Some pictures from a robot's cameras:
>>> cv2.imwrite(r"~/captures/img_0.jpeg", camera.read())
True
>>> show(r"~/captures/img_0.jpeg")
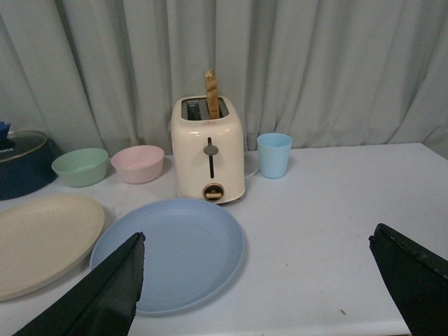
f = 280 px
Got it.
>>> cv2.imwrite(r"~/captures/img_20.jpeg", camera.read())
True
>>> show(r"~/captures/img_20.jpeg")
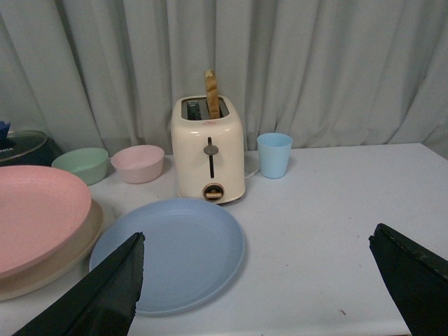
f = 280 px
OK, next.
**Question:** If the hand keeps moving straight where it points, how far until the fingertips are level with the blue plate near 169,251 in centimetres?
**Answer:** 23.8 cm

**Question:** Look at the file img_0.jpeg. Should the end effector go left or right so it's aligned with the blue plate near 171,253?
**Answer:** Left

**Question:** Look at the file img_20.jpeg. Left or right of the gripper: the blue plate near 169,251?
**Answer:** Left

